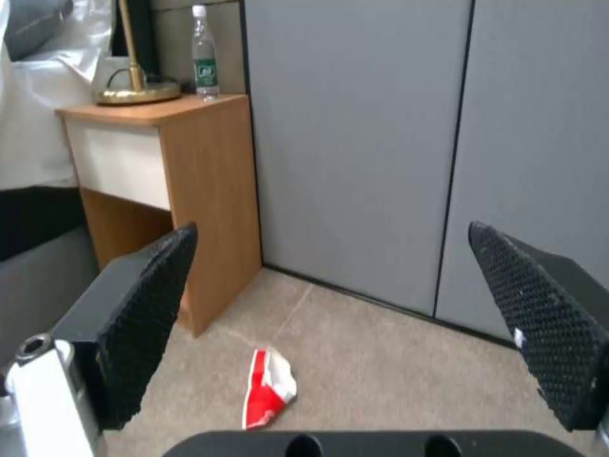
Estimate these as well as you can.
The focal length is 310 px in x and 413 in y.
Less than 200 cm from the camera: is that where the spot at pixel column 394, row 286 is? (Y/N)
Y
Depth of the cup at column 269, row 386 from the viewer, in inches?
25.9 in
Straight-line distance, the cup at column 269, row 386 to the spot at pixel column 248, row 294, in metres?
0.320 m
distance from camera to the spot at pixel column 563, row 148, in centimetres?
56.1 cm
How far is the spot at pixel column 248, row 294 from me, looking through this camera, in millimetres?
945 mm
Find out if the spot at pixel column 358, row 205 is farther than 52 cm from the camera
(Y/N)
Y
